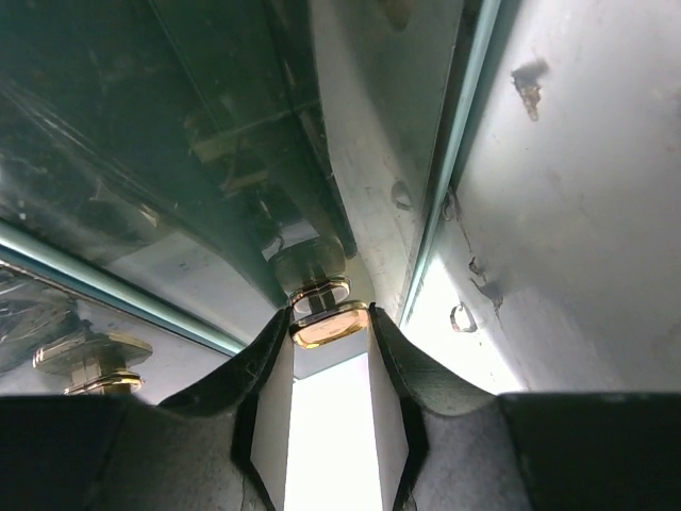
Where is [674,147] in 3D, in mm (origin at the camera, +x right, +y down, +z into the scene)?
(38, -12, 46)

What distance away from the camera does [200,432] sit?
45mm

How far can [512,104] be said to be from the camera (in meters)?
0.072

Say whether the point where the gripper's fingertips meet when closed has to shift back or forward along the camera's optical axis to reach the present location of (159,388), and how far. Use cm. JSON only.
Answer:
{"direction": "forward", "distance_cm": 2.5}

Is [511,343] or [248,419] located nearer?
[248,419]

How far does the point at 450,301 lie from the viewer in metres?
0.155

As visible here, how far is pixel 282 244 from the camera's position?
0.407 feet

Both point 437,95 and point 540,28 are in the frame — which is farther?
point 437,95

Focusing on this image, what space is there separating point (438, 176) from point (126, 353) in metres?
0.117

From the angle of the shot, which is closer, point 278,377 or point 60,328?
point 278,377

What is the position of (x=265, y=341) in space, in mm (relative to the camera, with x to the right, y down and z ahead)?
(-19, 22, 107)

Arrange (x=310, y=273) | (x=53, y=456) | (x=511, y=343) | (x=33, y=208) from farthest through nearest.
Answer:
1. (x=310, y=273)
2. (x=511, y=343)
3. (x=33, y=208)
4. (x=53, y=456)

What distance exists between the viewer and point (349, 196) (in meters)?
0.116

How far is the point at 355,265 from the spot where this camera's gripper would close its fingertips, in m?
0.021

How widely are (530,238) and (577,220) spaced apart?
0.016 metres

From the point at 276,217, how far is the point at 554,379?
79 millimetres

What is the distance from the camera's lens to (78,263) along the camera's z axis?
3.83 inches

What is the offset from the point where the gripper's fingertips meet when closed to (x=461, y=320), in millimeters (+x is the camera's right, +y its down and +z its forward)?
(47, 3, 2)

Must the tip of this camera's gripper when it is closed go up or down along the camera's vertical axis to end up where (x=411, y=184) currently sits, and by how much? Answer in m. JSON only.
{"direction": "up", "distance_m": 0.041}

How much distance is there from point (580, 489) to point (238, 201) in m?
0.087

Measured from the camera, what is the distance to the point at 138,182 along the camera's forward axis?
8.3 centimetres

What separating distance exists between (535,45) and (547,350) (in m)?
0.065

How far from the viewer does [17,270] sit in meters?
0.088

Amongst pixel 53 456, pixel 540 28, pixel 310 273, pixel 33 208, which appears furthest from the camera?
pixel 310 273

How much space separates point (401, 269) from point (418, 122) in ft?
0.280

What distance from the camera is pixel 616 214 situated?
0.058m

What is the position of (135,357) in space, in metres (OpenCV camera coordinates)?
(-0.071, 0.035, 0.145)
